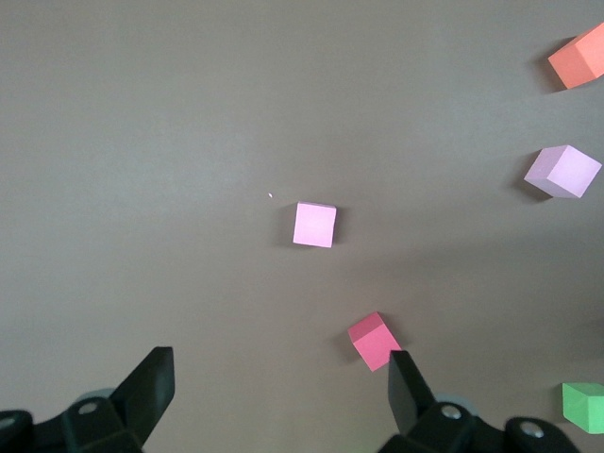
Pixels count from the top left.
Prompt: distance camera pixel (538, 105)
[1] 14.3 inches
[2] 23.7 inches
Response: 2

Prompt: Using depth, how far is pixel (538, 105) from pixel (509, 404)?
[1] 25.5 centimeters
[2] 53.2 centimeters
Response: 2

